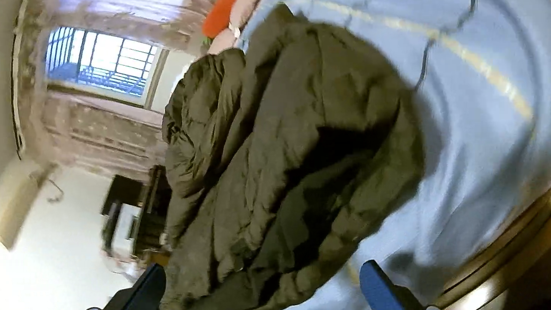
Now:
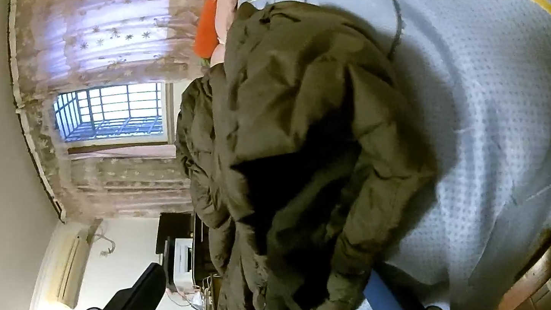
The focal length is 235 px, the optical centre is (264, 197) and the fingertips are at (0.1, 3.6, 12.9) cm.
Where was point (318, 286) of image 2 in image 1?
[313, 247]
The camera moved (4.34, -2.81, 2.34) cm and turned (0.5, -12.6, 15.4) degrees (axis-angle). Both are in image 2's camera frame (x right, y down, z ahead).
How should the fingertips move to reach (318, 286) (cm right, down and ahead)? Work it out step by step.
Same point in image 1: (313, 247)
Lens distortion: small
Without the rotation = (313, 247) rotated by (-0.5, 12.6, -15.4) degrees = (383, 230)
Parallax in x = 383 - 318 = 65 px
Pixels from centre = 383 - 264 = 119 px
Depth = (focal length * move right - pixels from centre * move ahead) / parallax = (235 * 4.34 - 119 * 2.34) / 65 = (1019.9 - 278.46) / 65 = 741.44 / 65 = 11.4 cm
Right of the camera: about 2.8 cm
Down from the camera: about 4.7 cm
Offset = (right, down, depth) - fingertips = (2.8, 4.7, 11.4) - (0.1, 3.6, 12.9) = (2.7, 1.1, -1.5) cm
Between the fingers? maybe
